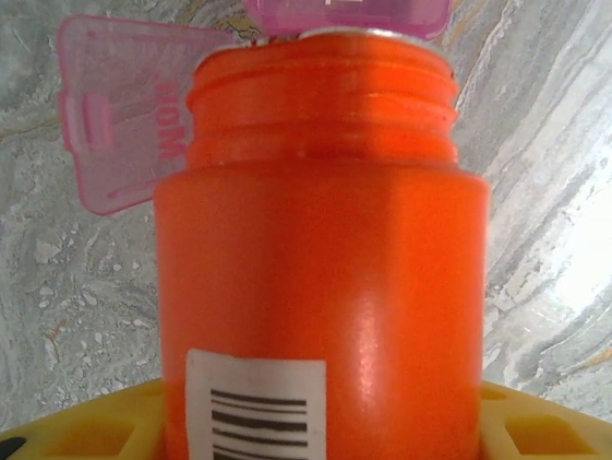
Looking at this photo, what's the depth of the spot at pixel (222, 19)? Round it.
Around 11 centimeters.

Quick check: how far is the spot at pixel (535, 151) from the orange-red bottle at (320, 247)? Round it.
Around 8 centimeters.

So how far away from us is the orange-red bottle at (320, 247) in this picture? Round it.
Around 5 centimeters.

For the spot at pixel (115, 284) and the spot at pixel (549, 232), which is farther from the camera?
The spot at pixel (115, 284).

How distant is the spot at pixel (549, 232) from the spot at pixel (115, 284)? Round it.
Around 13 centimeters.

